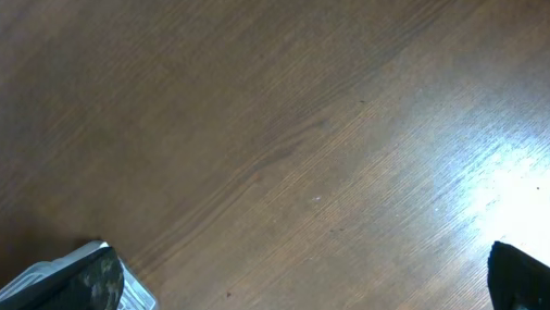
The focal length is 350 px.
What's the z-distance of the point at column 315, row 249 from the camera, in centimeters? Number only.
41.0
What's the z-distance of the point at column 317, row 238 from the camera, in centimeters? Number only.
40.8
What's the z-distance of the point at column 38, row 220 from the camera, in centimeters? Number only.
42.0
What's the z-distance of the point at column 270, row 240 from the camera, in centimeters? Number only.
41.1
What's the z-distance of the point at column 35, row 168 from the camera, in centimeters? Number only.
41.4
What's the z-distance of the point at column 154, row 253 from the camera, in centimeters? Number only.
41.9
